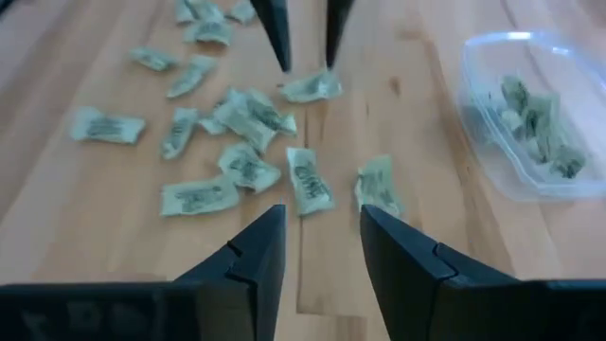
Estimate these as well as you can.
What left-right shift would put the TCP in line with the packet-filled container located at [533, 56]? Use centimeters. 22.2 centimeters right
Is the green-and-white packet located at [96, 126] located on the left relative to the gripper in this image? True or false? True
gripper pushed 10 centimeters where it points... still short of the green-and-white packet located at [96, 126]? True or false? True
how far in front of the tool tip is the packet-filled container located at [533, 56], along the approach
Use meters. 0.231 meters
